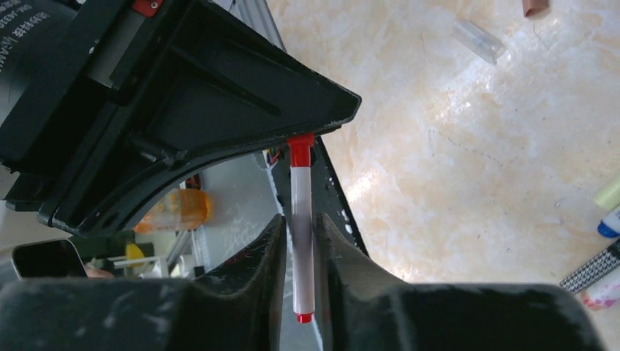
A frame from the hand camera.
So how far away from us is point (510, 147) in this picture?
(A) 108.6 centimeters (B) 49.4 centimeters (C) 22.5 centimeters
C
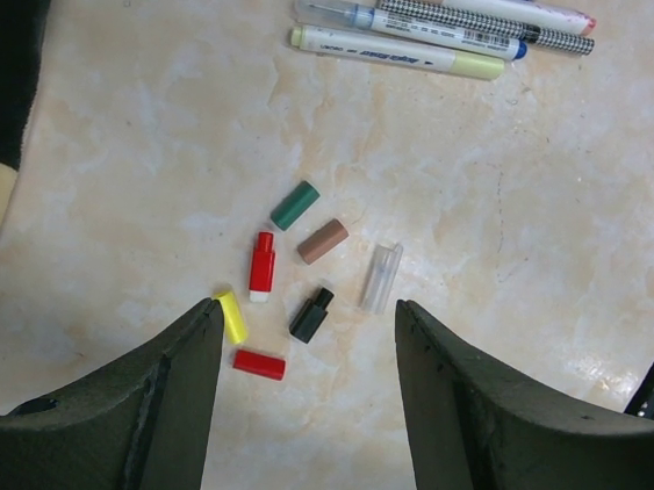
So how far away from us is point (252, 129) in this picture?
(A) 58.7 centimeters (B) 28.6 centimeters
B
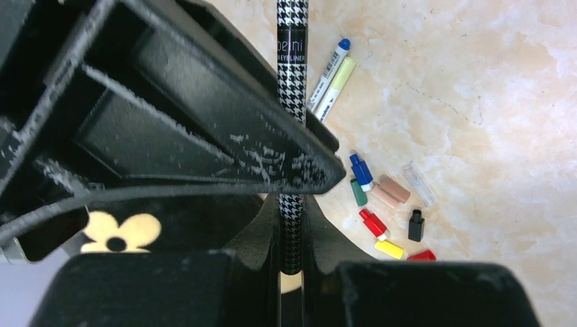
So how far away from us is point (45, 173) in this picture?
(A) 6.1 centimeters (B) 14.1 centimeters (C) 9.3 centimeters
C
